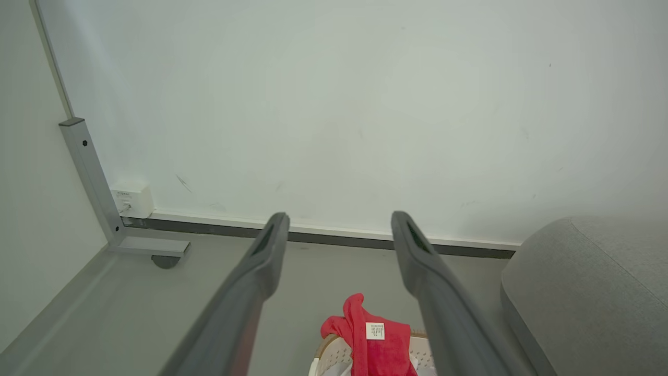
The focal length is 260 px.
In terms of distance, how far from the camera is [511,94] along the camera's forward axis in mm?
601

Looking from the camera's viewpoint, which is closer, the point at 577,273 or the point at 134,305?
the point at 577,273

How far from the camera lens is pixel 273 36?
1.754 ft

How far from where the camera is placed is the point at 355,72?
0.575 m

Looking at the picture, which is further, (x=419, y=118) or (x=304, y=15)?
(x=419, y=118)

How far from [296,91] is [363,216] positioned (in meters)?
0.403

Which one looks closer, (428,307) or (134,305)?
(428,307)

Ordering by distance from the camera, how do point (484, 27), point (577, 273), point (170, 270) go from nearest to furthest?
point (577, 273) → point (484, 27) → point (170, 270)

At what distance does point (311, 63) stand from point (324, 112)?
11.1cm

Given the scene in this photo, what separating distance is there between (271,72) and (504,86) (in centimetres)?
54.8

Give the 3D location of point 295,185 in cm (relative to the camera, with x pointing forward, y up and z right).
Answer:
(72.5, 4.2, -11.1)

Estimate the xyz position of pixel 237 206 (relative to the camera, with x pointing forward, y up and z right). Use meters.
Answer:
(0.758, -0.019, -0.291)

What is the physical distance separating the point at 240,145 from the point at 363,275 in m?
0.502

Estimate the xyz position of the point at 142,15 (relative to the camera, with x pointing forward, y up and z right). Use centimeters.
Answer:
(50.4, 38.7, -40.2)

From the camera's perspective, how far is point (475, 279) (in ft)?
2.584

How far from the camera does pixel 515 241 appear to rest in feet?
2.788

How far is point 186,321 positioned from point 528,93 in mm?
967

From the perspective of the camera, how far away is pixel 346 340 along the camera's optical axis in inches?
16.83

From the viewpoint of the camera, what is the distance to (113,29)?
51.5cm

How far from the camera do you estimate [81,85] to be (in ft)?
1.872

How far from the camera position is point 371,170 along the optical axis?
70.3 centimetres

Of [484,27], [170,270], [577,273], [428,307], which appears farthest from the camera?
[170,270]

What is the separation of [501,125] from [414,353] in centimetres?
58.0
